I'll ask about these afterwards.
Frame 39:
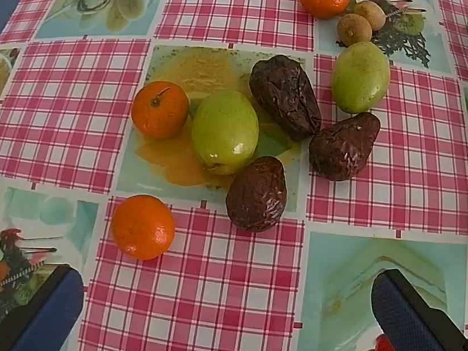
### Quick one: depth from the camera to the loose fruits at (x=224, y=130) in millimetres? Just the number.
187

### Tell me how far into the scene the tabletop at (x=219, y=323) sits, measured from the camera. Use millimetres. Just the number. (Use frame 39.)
180

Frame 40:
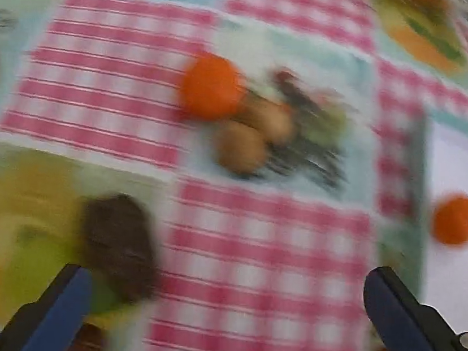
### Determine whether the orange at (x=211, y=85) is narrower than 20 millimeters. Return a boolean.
False

